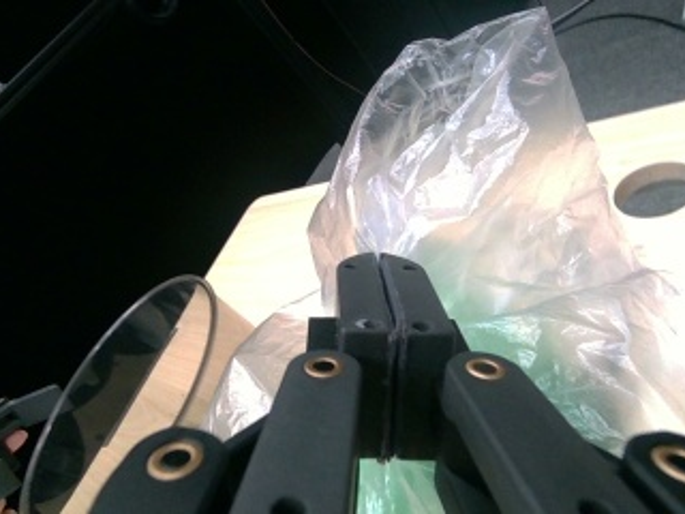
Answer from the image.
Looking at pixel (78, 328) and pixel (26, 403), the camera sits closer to pixel (26, 403).
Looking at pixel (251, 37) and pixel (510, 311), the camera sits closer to pixel (510, 311).
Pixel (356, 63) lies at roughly 168.9 centimeters from the camera.
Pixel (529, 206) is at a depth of 16.1 centimeters.
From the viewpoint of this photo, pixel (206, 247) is 130.8 centimeters away.
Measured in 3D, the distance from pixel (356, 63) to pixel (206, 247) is 89.0 centimeters.
